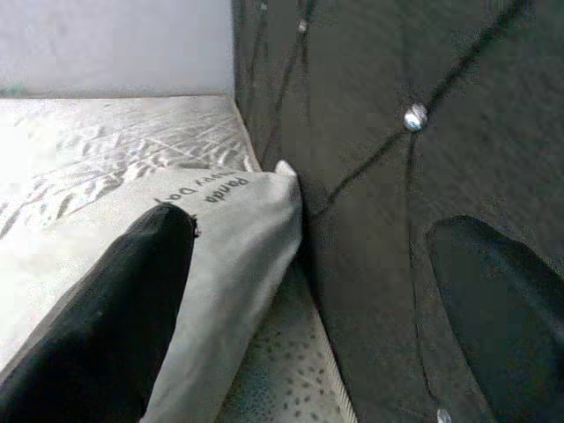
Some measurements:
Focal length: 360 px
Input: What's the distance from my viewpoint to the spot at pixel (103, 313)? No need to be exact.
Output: around 60 mm
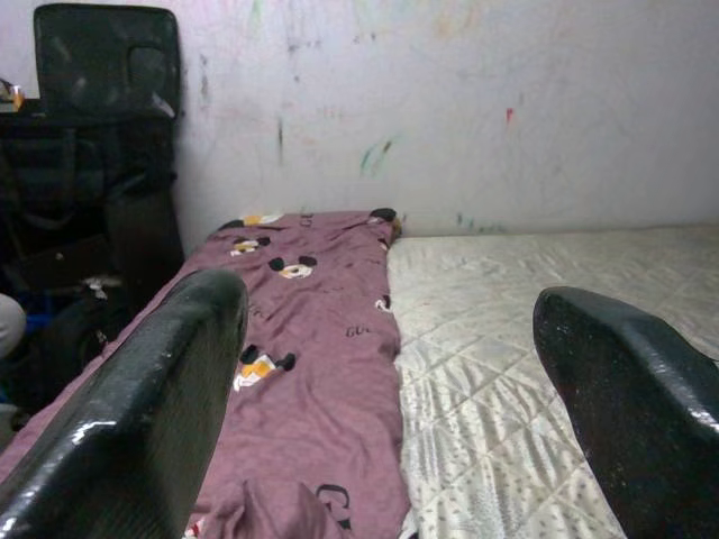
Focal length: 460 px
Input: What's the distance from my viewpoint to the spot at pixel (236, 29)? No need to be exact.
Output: around 1326 mm
